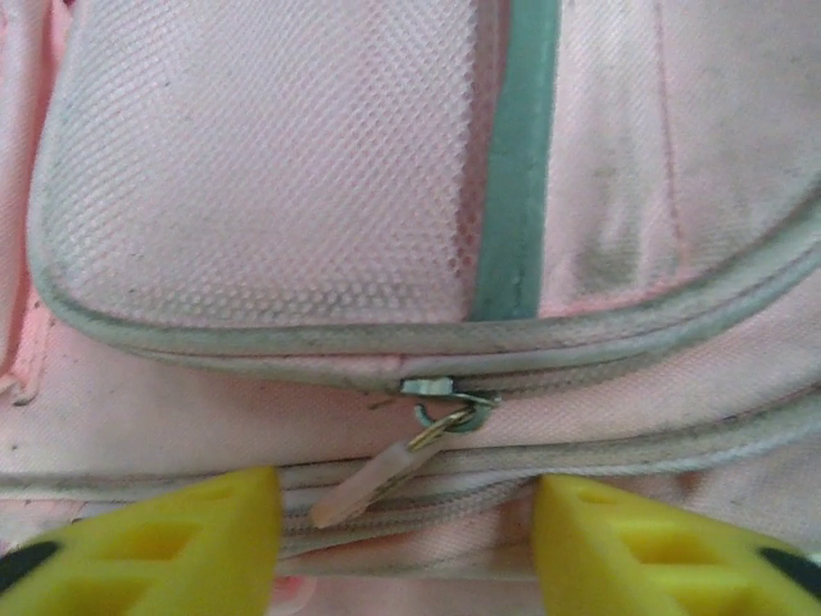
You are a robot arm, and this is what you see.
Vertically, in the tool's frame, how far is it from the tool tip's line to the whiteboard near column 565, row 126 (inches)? No whiteboard in this image
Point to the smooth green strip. column 518, row 167
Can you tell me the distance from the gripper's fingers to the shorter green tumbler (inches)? Can't see any shorter green tumbler
